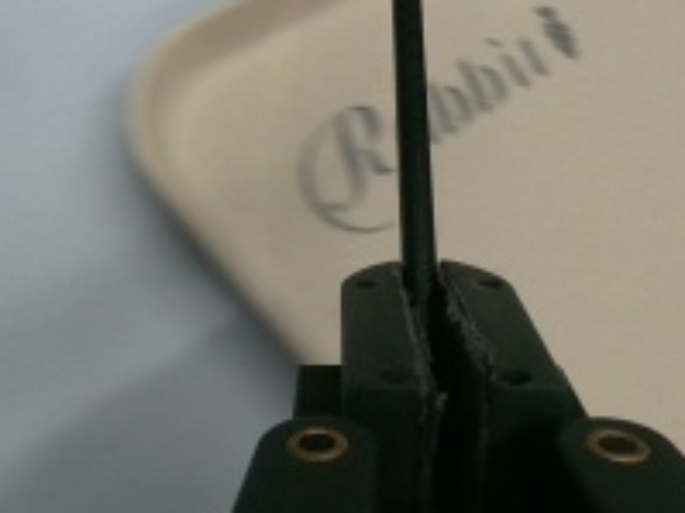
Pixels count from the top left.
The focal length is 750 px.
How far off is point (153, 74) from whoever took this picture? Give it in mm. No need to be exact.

roughly 179 mm

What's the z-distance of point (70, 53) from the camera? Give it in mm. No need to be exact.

roughly 191 mm

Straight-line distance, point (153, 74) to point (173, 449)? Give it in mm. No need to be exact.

roughly 88 mm

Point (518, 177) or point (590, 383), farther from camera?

point (518, 177)

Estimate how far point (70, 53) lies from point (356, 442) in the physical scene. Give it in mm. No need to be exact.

roughly 155 mm

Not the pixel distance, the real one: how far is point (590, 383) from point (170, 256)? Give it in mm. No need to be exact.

roughly 98 mm

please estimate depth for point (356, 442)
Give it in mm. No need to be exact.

roughly 71 mm

